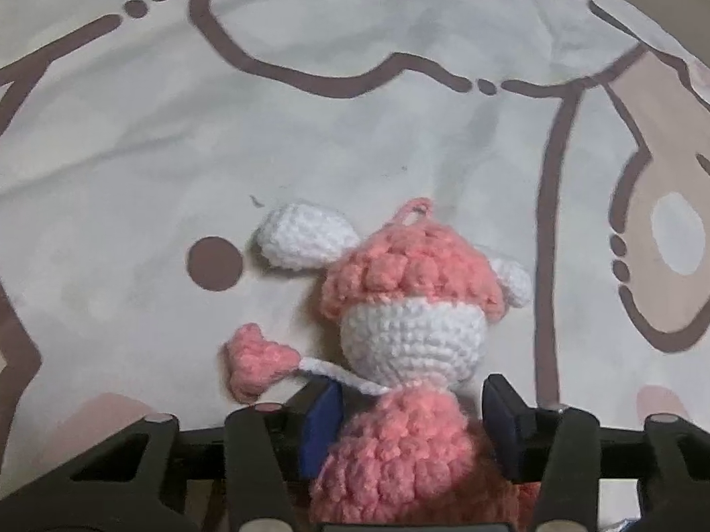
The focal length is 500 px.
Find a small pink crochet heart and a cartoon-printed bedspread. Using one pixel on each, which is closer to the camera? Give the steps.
Small pink crochet heart: pixel (260, 363), depth ≈ 13.9 cm
Cartoon-printed bedspread: pixel (293, 24), depth ≈ 22.5 cm
Comparison: 13.9 < 22.5
Closer to the camera: small pink crochet heart
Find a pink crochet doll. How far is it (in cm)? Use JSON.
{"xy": [413, 296], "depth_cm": 14.1}
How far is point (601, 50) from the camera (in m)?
0.335
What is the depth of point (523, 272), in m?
0.202
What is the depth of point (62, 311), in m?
0.127
